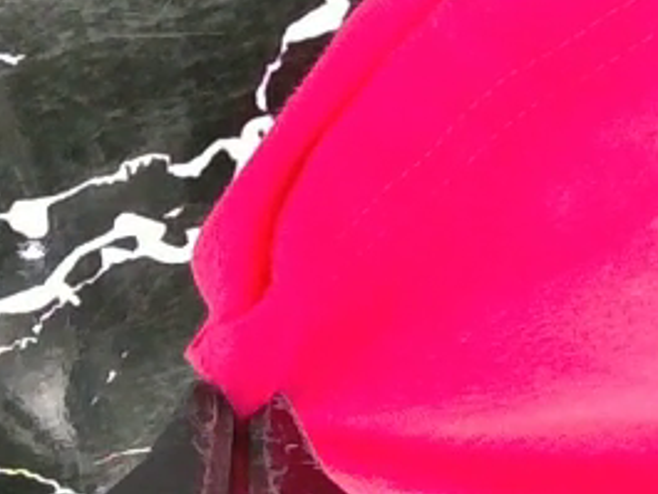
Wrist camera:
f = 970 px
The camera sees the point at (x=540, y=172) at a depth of 14.8cm.
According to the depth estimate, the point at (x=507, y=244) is 15.2cm from the camera.
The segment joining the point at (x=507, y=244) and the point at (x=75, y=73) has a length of 7.2cm.
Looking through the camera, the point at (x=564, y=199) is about 15.0cm away.
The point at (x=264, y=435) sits 13.2cm from the camera.
